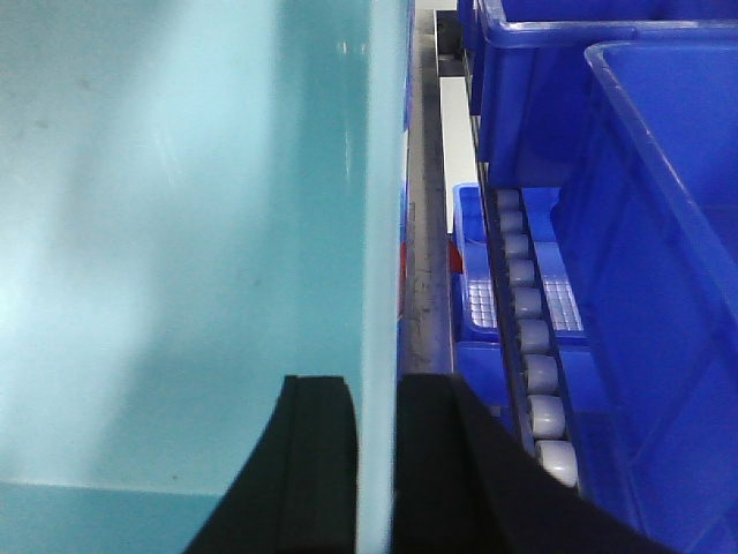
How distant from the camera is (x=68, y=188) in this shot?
0.213 m

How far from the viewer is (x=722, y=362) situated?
271 mm

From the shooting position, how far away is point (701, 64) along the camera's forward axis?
1.544 feet

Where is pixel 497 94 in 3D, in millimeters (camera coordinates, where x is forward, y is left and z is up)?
(535, -121, 155)

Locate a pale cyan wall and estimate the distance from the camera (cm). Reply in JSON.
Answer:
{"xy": [173, 231], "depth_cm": 22.1}

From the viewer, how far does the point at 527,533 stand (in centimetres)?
6.7

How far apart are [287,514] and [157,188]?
17.1cm

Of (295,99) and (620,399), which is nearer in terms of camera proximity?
(295,99)

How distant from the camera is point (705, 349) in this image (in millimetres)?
284

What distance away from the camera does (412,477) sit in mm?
86

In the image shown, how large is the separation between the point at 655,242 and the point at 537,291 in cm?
18.4

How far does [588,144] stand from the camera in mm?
471

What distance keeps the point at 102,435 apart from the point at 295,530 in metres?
0.167

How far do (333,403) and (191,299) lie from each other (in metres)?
0.133

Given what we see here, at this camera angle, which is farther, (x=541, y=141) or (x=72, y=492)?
(x=541, y=141)

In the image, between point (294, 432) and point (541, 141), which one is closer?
point (294, 432)

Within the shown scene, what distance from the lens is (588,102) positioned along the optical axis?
467mm

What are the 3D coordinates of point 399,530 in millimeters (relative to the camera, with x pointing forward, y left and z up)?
(76, -4, -36)
